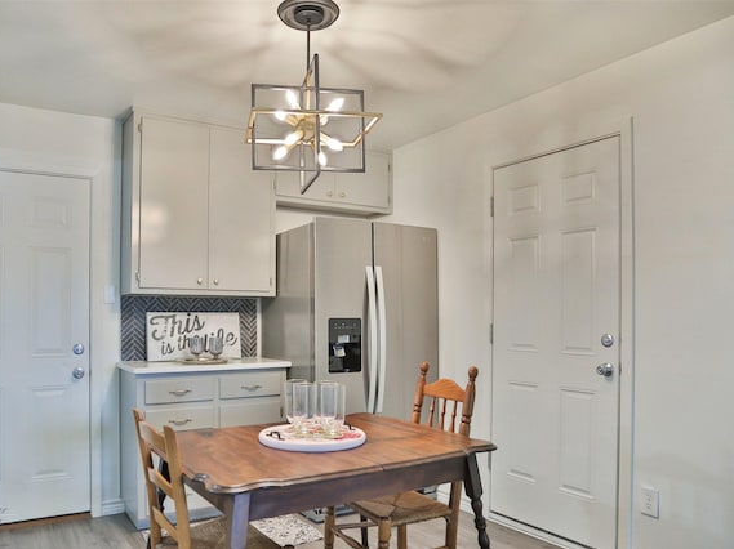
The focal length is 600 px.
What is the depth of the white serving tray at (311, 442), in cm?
202.9
